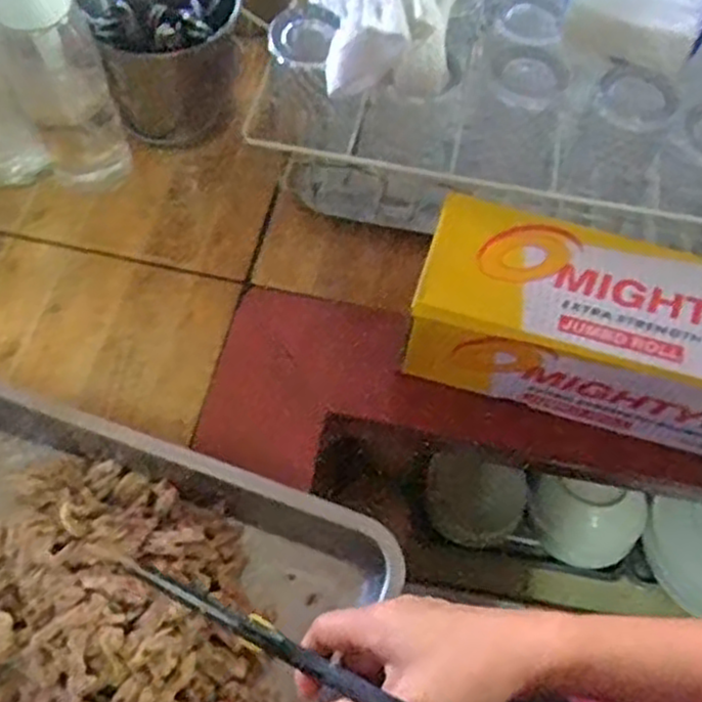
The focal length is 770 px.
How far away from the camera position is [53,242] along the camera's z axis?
664mm

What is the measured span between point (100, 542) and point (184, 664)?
0.09m

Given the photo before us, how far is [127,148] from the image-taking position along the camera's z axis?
68.9cm

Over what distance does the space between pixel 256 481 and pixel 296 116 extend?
285mm

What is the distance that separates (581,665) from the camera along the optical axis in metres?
0.37

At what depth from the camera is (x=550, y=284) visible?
533mm

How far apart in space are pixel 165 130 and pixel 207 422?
269mm

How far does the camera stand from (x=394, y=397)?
0.65 metres

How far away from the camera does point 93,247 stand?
2.183 feet

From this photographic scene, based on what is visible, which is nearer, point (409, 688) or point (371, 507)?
point (409, 688)

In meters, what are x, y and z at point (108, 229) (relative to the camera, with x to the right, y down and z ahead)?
(-0.207, -0.105, 0.671)

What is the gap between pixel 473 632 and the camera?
0.40 meters

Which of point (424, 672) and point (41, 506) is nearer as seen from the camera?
point (424, 672)

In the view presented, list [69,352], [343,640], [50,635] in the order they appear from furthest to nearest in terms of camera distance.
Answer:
[69,352] > [50,635] > [343,640]

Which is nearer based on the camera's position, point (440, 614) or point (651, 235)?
point (440, 614)

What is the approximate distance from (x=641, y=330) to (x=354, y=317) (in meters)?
0.24

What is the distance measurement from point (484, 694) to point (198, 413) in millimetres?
315

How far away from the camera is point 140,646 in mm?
489

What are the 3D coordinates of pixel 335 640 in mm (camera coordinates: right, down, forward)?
(-8, 156, 434)

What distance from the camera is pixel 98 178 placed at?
0.69m

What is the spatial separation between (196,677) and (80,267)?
13.35 inches

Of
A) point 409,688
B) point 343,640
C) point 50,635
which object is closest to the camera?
point 409,688

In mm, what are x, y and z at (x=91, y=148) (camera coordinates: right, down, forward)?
(-217, -170, 651)
